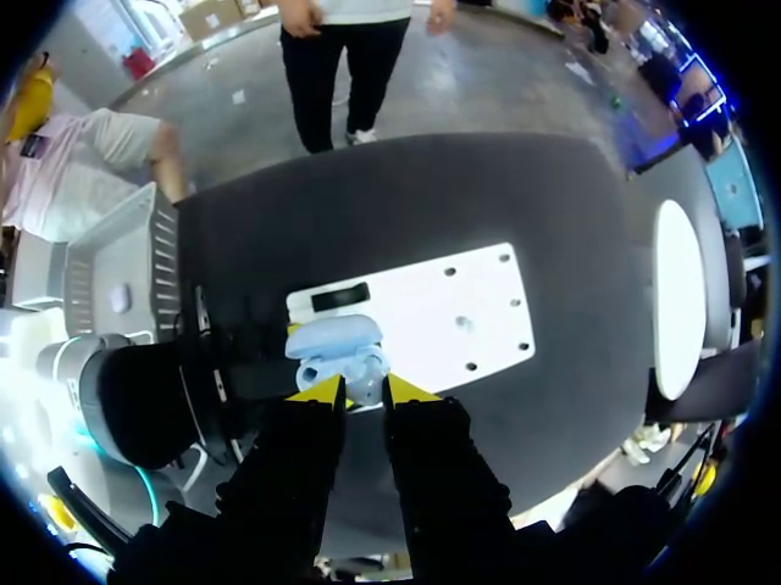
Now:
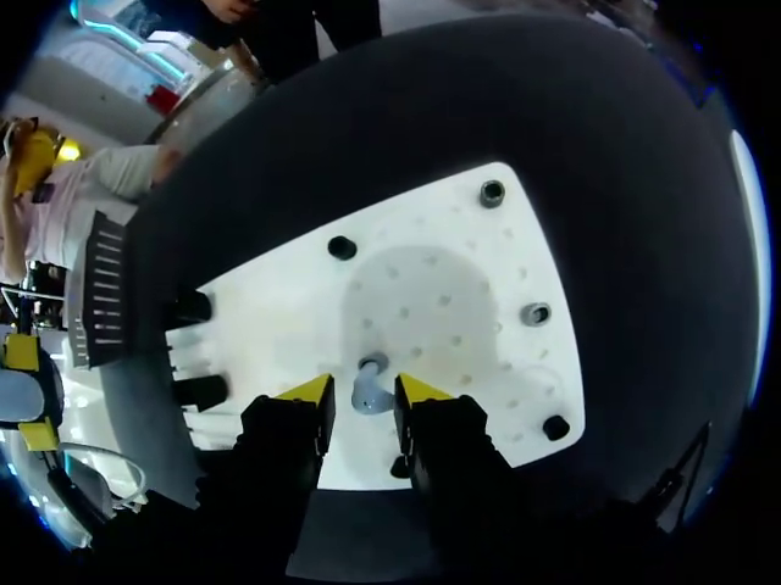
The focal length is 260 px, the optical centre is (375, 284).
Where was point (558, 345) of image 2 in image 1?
[527, 316]
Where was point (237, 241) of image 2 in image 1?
[379, 256]
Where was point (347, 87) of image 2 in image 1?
[443, 174]
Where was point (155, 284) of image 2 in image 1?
[262, 273]
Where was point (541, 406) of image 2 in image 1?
[522, 339]
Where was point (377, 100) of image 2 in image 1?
[461, 193]
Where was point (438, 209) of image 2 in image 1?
[489, 261]
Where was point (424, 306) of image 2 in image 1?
[483, 299]
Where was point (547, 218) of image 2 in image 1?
[525, 268]
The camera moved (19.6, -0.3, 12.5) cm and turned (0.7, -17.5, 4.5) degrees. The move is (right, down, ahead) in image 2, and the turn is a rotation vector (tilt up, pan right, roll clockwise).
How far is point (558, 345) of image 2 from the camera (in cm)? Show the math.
In image 1: (527, 316)
Lens distortion: too large to triangulate
Depth ≈ 9.8 cm
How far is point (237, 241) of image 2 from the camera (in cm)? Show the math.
In image 1: (379, 256)
Lens distortion: too large to triangulate
Depth ≈ 16.8 cm
